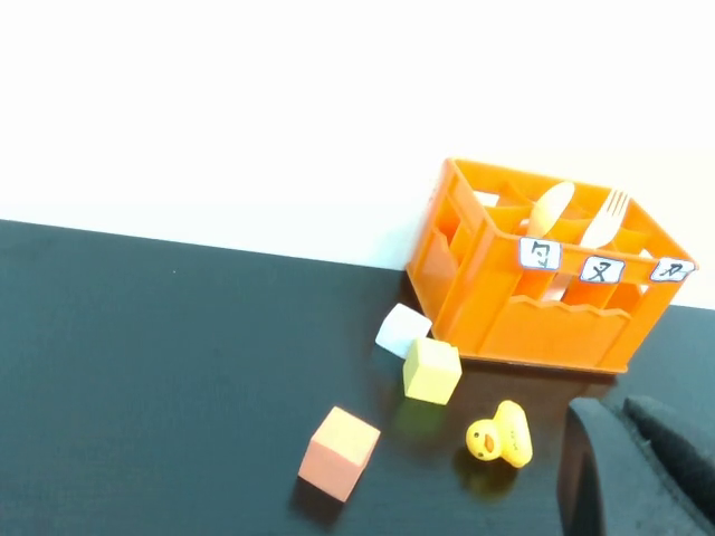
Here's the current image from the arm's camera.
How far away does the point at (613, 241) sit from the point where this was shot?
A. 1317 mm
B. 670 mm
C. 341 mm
B.
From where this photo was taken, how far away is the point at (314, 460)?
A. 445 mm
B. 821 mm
A.
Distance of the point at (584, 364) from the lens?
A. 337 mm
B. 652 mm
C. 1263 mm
B.
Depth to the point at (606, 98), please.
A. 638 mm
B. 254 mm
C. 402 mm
A.
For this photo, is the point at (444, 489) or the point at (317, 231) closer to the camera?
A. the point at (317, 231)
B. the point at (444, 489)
B.
